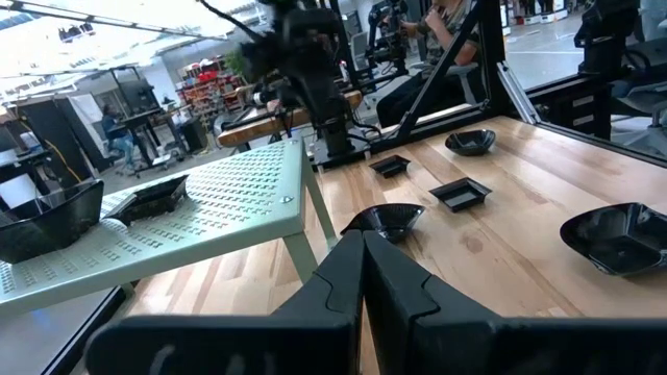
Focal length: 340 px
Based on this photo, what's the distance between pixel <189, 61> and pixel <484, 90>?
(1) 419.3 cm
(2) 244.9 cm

1

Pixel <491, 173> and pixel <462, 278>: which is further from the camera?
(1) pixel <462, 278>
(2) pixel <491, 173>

2

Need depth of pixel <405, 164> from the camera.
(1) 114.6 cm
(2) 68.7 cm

2

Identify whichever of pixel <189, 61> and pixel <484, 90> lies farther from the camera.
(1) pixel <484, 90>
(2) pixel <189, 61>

2

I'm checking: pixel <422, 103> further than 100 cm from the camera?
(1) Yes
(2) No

2

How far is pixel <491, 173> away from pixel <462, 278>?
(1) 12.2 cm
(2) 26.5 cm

2

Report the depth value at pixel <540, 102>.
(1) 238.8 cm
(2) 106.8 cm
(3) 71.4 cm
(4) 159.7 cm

3

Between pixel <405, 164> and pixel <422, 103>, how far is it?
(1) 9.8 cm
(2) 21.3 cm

2

